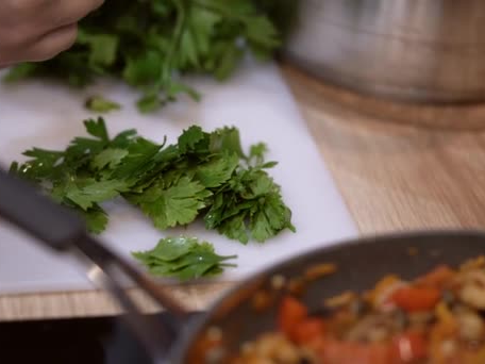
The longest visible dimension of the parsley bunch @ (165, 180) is 17 centimetres.
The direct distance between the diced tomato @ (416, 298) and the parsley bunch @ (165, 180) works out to 22 centimetres.
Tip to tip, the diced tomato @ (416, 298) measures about 3 centimetres.
